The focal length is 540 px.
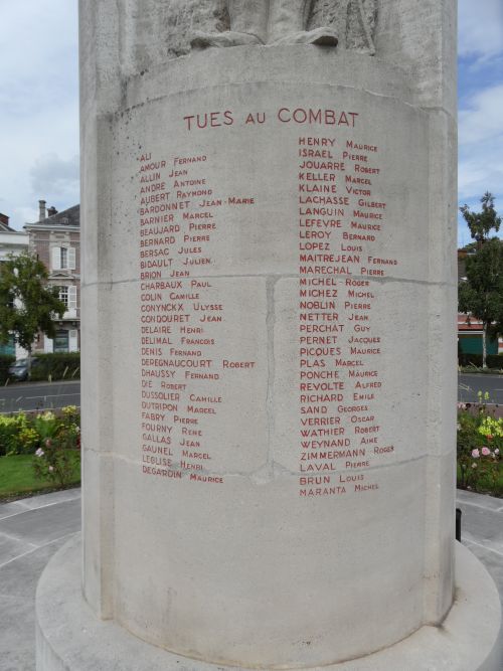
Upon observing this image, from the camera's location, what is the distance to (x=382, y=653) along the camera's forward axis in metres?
3.74

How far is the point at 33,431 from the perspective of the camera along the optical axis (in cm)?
1206

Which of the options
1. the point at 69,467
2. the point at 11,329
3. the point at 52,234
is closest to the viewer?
the point at 69,467

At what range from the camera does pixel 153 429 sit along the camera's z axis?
395 centimetres

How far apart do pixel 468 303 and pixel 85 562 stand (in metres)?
39.2

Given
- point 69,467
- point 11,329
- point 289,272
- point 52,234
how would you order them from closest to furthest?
point 289,272 < point 69,467 < point 11,329 < point 52,234

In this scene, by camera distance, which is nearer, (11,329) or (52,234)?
(11,329)

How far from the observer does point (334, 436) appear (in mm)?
3693

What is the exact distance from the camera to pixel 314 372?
365 cm

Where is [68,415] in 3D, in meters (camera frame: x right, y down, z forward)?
(-4.07, 1.79, 11.97)

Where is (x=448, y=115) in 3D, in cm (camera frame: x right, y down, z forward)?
(154, -173, 421)

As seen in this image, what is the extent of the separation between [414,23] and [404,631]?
4.62 meters

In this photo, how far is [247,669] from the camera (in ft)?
11.7

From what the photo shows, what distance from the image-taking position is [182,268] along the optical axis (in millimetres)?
3793

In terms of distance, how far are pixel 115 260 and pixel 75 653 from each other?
9.15 feet

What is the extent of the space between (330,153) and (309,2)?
4.79 feet

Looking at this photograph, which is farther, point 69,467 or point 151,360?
point 69,467

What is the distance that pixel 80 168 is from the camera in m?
4.63

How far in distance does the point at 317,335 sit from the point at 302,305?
0.23m

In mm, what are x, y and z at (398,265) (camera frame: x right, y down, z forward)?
(1073, -513, 3910)

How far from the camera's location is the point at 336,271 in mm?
3672

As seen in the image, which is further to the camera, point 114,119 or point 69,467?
point 69,467

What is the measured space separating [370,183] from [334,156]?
331 millimetres
